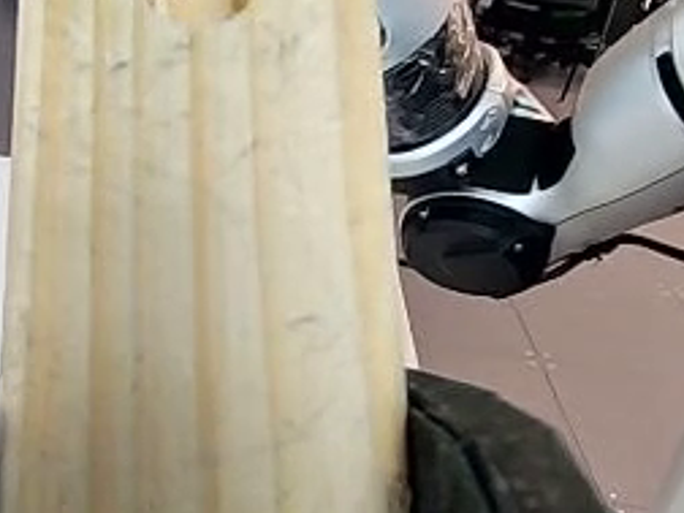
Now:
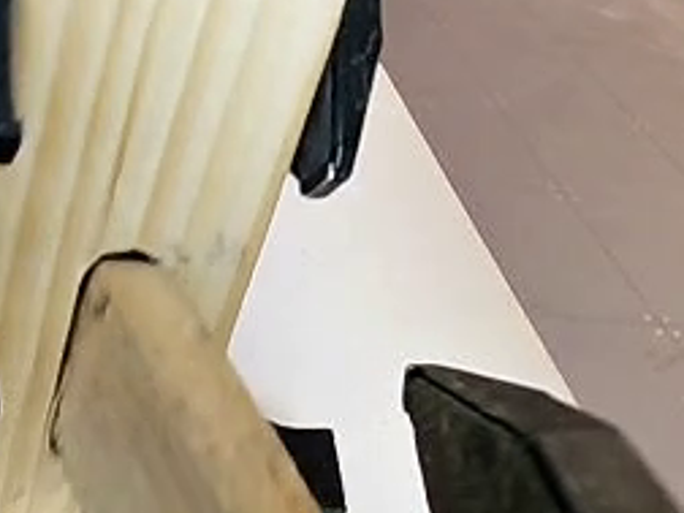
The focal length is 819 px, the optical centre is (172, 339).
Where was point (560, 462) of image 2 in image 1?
on the gripper
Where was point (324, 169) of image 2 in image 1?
moved
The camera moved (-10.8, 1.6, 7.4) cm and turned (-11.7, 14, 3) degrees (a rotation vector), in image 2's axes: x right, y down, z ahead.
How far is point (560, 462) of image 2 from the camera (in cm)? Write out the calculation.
In image 1: it moves with the camera, so can't triangulate
Estimated depth ≈ 6.6 cm
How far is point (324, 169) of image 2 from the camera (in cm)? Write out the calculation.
In image 1: it moved, so can't triangulate
Estimated depth ≈ 12.2 cm
